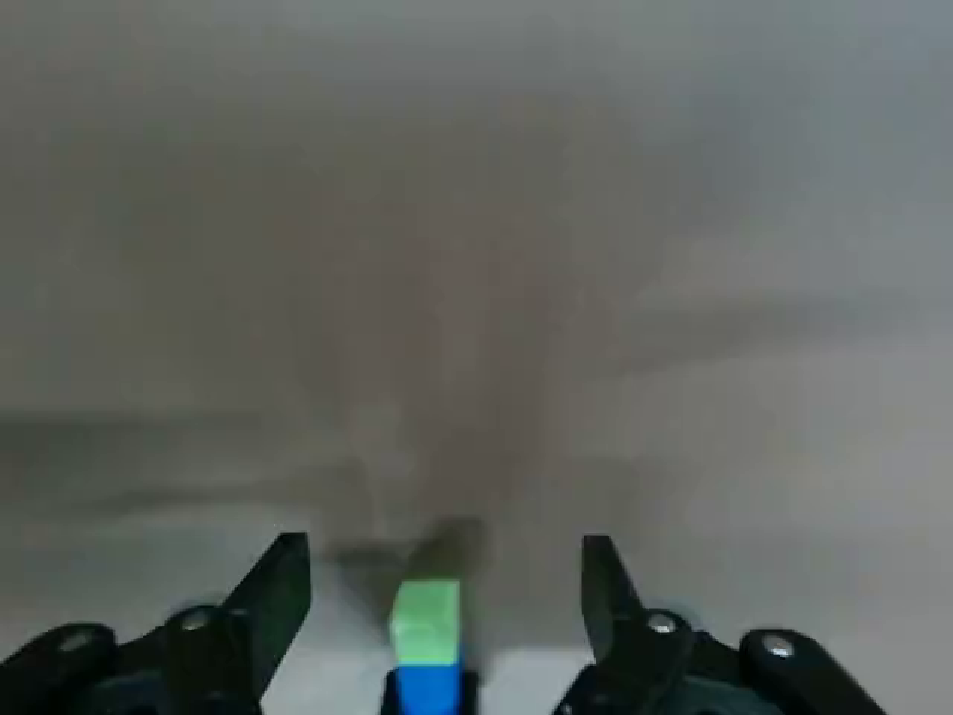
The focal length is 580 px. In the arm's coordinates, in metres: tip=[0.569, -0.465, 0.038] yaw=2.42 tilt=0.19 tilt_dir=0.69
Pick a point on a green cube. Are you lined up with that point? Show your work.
Green cube: pixel (426, 618)
Spot straight below the gripper: (459, 481)
Offset right in the image: about -0.008 m
Offset up in the image: about -0.033 m
Image right, in the arm's axes = (cos(yaw), sin(yaw)) = (cos(2.42), sin(2.42)) = (-0.751, 0.661)
Image up, in the arm's axes = (-sin(yaw), cos(yaw)) = (-0.661, -0.751)
Move = offset right * image right + offset up * image up = -0.008 * (-0.751, 0.661) + (-0.033) * (-0.661, -0.751) = (0.028, 0.019) m
Target = tip + move = (0.569, -0.465) + (0.028, 0.019) = (0.597, -0.446) m
Length of the move = sqrt(0.028^2 + 0.019^2) = 0.034 m
Lined up (within 0.02 m)? 0.034 >= 0.02, so no
